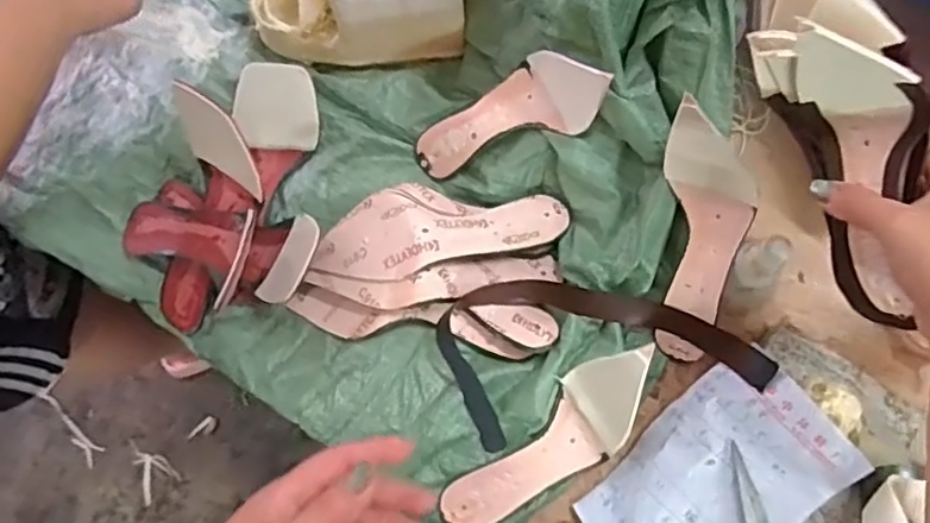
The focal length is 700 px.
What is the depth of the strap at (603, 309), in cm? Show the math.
Edge pixels: (477, 432), (777, 363)
Physical size ~ 26.6 cm
Apparent size = sqrt((777 - 477)**2 + (432 - 363)**2) = 308 px
Distance = focal length * physical size / apparent size = 700 * 26.6 / 308 = 60.5 cm
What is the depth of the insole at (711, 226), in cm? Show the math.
Edge pixels: (691, 94), (679, 360)
Physical size ~ 22.3 cm
Apparent size = sqrt((691 - 679)**2 + (360 - 94)**2) = 266 px
Distance = focal length * physical size / apparent size = 700 * 22.3 / 266 = 58.7 cm
